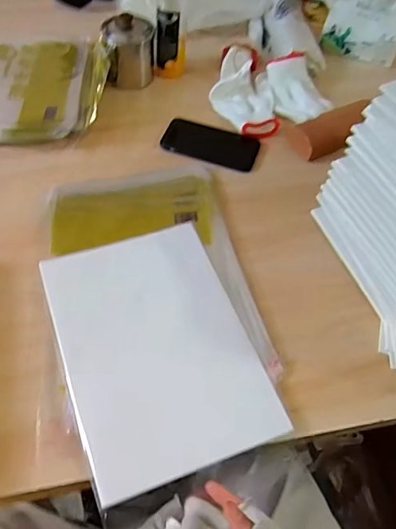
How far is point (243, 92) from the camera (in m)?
0.763
